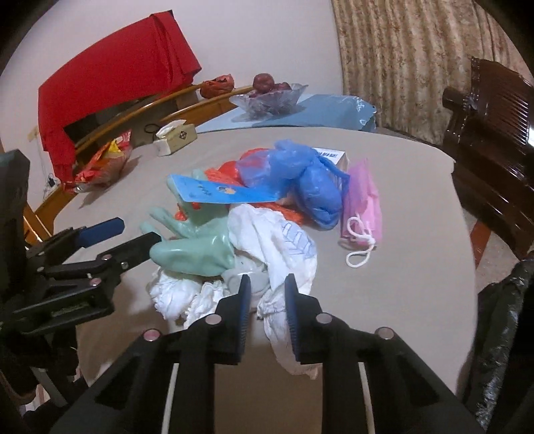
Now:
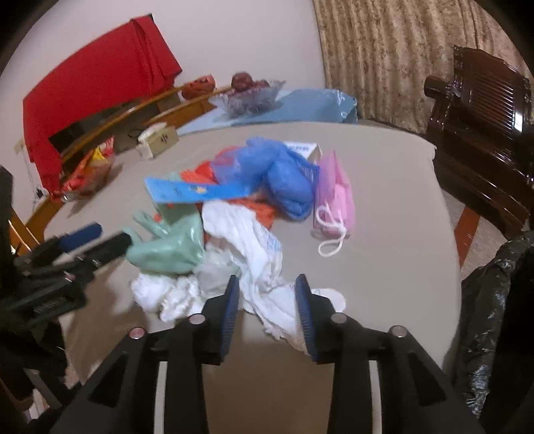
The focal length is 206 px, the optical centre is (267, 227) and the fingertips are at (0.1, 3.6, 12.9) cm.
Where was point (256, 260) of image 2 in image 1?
[288, 267]
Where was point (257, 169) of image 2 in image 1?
[288, 174]
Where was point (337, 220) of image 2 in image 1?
[366, 231]
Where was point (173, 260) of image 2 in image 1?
[202, 263]
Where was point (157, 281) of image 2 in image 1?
[179, 286]
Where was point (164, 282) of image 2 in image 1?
[188, 287]
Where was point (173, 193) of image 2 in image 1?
[201, 192]
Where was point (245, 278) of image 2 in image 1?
[275, 284]
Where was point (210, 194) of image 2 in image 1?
[239, 196]
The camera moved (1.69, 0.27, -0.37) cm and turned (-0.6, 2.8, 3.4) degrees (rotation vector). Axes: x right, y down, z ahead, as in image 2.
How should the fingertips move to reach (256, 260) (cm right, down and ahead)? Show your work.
Same point in image 1: (288, 267)
Lens distortion: small
With the camera's turn undone = (288, 267) rotated by (0.6, -2.8, -3.4) degrees = (280, 264)
Disparity in x = 280 - 256 = 24 px
Pixels from centre = 280 - 267 = 13 px
Depth = (focal length * move right - pixels from centre * move ahead) / disparity = (206 * 1.69 - 13 * (-0.37)) / 24 = (348.14 - (-4.81)) / 24 = 352.95 / 24 = 14.7 cm
Right of the camera = (x - centre x) * depth / focal length = (256 - 267) * 14.7 / 206 = -0.8 cm
Down from the camera = (y - centre y) * depth / focal length = (260 - 227) * 14.7 / 206 = 2.4 cm
From the fingertips = (right, down, depth) - fingertips = (-0.8, 2.4, 14.7) - (0.1, 3.6, 12.9) = (-0.9, -1.2, 1.8) cm
Would closing now pinch that exact spot? no
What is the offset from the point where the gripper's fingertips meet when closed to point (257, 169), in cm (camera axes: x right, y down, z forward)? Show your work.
Same point in image 1: (288, 174)
Lens distortion: small
With the camera's turn undone = (288, 174) rotated by (0.6, -2.8, -3.4) degrees = (275, 171)
Disparity in x = 275 - 257 = 18 px
Pixels from centre = 275 - 267 = 8 px
Depth = (focal length * move right - pixels from centre * move ahead) / disparity = (206 * 1.69 - 8 * (-0.37)) / 18 = (348.14 - (-2.96)) / 18 = 351.1 / 18 = 19.5 cm
Right of the camera ~ -1.0 cm
Down from the camera ~ -5.7 cm
From the fingertips = (right, down, depth) - fingertips = (-1.0, -5.7, 19.5) - (0.1, 3.6, 12.9) = (-1.1, -9.3, 6.6) cm
Would closing now pinch that exact spot? no
